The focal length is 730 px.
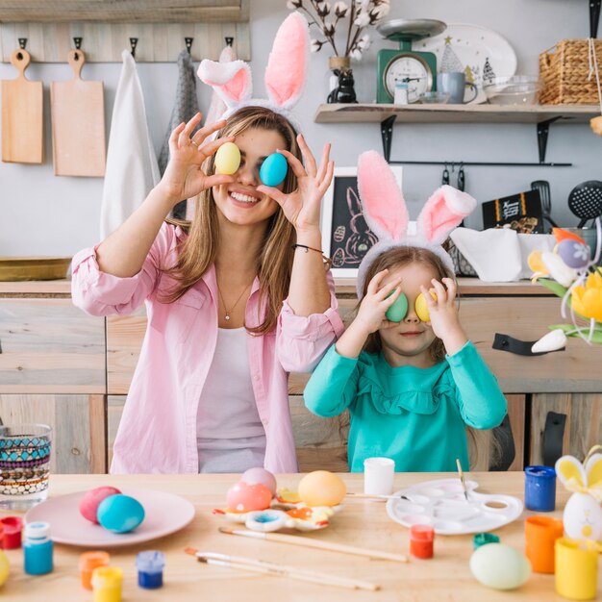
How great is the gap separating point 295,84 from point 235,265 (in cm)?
41

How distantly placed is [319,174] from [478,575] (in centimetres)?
91

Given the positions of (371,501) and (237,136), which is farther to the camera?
(237,136)

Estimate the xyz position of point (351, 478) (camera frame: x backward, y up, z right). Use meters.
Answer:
(-1.12, -0.27, 0.08)

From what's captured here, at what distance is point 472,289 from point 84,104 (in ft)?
4.99

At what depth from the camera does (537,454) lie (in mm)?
2240

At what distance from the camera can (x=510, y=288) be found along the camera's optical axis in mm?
2203

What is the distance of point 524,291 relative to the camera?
7.25 ft

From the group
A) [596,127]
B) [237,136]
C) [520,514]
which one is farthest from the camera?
[596,127]

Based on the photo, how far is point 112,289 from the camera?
4.55 ft

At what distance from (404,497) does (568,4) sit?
7.59ft

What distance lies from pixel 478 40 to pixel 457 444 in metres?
1.75

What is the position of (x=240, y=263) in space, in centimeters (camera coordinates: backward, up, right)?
(-162, 8, -13)

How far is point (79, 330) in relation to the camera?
87.7 inches

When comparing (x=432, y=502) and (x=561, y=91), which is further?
(x=561, y=91)

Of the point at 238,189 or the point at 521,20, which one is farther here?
the point at 521,20

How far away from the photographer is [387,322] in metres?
1.44

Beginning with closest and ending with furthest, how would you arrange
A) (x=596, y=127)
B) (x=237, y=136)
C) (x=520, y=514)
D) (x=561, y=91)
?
(x=520, y=514) → (x=237, y=136) → (x=596, y=127) → (x=561, y=91)

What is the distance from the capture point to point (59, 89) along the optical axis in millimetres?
2621

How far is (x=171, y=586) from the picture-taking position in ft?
2.44

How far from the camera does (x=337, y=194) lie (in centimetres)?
251

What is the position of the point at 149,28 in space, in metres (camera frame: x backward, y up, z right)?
(-2.62, 0.98, -0.54)

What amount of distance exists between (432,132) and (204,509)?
2048 millimetres
